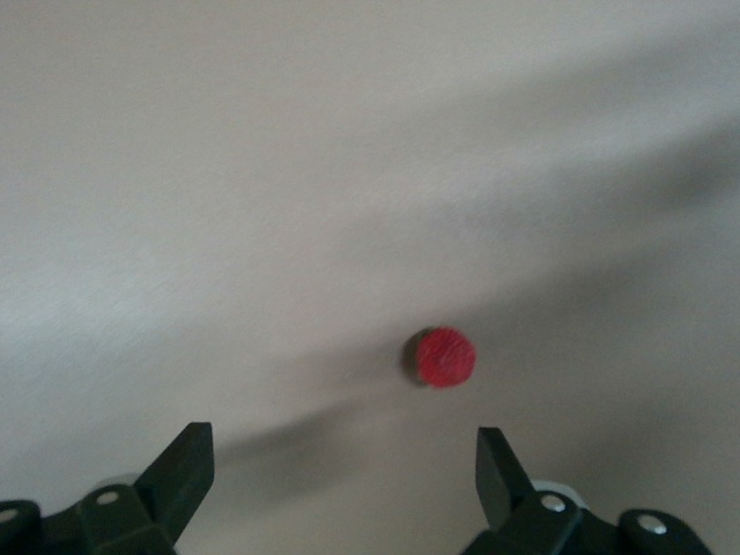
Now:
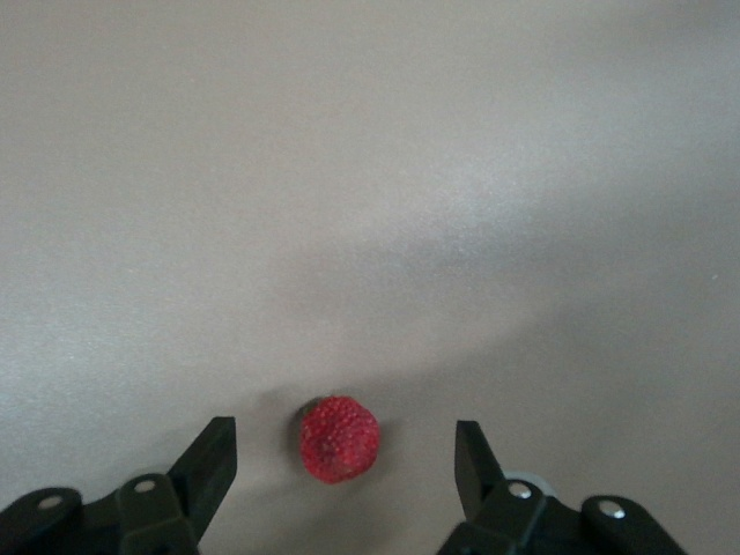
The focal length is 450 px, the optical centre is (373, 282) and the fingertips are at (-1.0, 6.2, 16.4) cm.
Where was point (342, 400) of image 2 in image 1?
[450, 330]
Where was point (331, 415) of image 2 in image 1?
[444, 339]
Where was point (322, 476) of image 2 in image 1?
[434, 382]
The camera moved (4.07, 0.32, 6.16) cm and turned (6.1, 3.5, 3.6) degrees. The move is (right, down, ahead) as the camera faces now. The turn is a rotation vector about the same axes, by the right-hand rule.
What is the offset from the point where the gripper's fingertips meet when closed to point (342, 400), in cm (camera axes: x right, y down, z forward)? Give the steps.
Same point in image 1: (450, 330)
Lens distortion: small
Without the rotation = (450, 330) rotated by (-6.1, -3.5, -3.6) degrees = (427, 374)
Disparity in x = 427 - 342 = 85 px
Pixels from centre = 427 - 373 = 54 px
Depth = (focal length × move right - pixels from centre × move ahead) / disparity = (450 × 4.07 - 54 × 6.16) / 85 = (1831.5 - 332.64) / 85 = 1498.86 / 85 = 17.6 cm
Right of the camera = (x - centre x) × depth / focal length = (342 - 373) × 17.6 / 450 = -1.2 cm
Down from the camera = (y - centre y) × depth / focal length = (400 - 282) × 17.6 / 450 = 4.6 cm
Offset = (right, down, depth) - fingertips = (-1.2, 4.6, 17.6) - (-1.0, 6.2, 16.4) = (-0.2, -1.6, 1.2) cm
Between the fingers? maybe
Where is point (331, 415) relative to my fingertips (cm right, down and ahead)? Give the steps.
Same point in image 1: (444, 339)
Lens distortion: small
Without the rotation = (444, 339) rotated by (-6.1, -3.5, -3.6) degrees = (422, 384)
Disparity in x = 422 - 331 = 91 px
Pixels from centre = 422 - 373 = 49 px
Depth = (focal length × move right - pixels from centre × move ahead) / disparity = (450 × 4.07 - 49 × 6.16) / 91 = (1831.5 - 301.84) / 91 = 1529.66 / 91 = 16.8 cm
Right of the camera = (x - centre x) × depth / focal length = (331 - 373) × 16.8 / 450 = -1.6 cm
Down from the camera = (y - centre y) × depth / focal length = (415 - 282) × 16.8 / 450 = 5.0 cm
Offset = (right, down, depth) - fingertips = (-1.6, 5.0, 16.8) - (-1.0, 6.2, 16.4) = (-0.6, -1.2, 0.4) cm
Between the fingers? maybe
